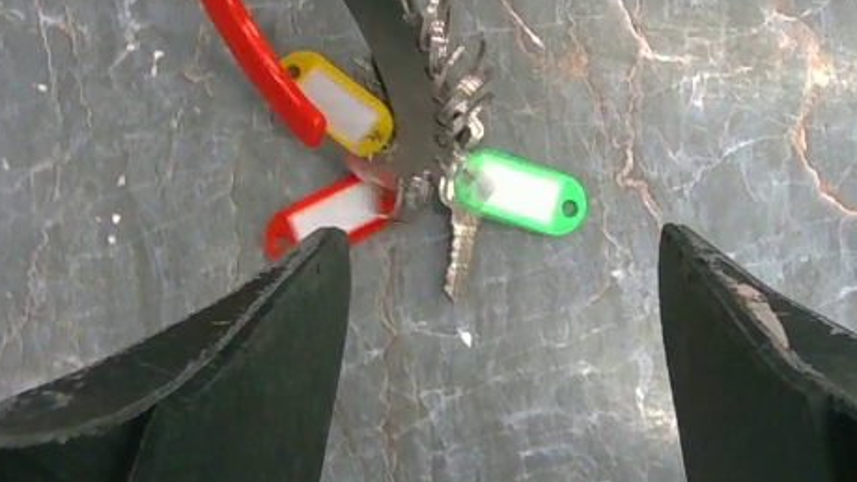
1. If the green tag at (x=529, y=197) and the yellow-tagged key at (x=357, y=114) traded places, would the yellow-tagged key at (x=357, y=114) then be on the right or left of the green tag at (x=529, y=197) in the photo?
Right
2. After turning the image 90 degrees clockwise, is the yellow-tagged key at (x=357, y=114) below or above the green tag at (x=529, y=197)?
Above
